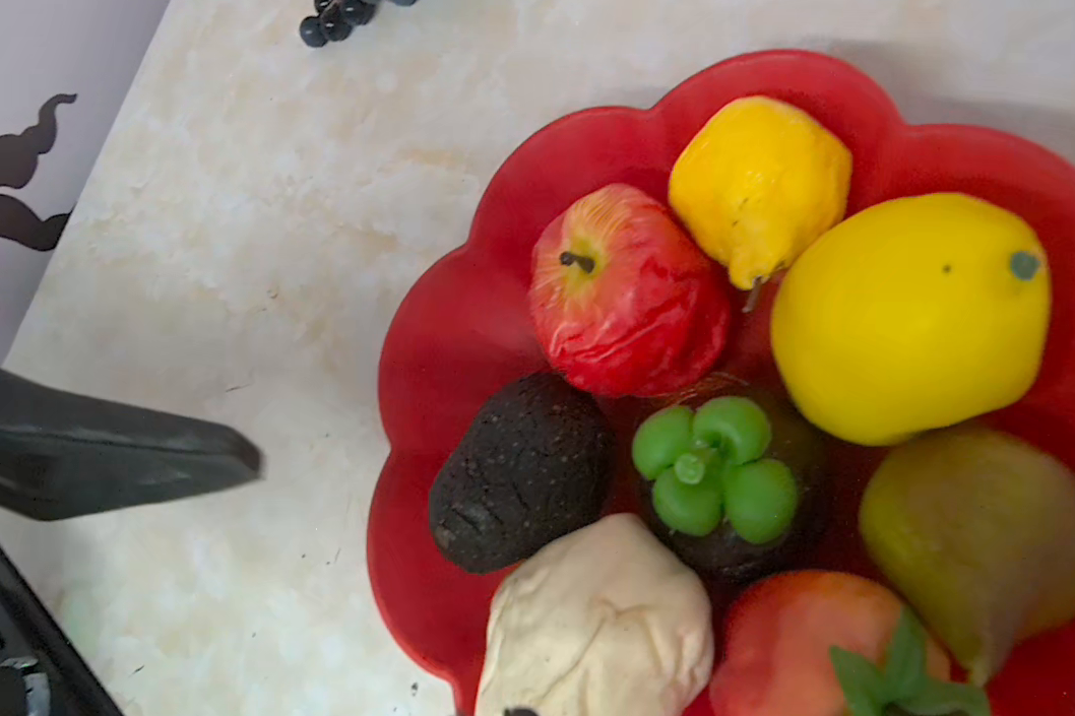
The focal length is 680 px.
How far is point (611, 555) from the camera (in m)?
0.21
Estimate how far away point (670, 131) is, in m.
0.26
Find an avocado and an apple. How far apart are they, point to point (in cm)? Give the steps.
Avocado: pixel (520, 474), depth: about 23.2 cm
Apple: pixel (625, 288), depth: about 22.5 cm
Offset in the image plane: about 6.7 cm
Depth offset = 23.2 - 22.5 = 0.7 cm
Straight-line distance = sqrt(offset in the image plane^2 + depth offset^2) = sqrt(6.7^2 + 0.7^2) = 6.7 cm
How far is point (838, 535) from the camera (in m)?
0.21
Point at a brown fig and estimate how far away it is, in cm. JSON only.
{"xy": [984, 546], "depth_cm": 16.1}
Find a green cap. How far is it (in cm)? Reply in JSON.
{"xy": [714, 468], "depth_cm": 20.5}
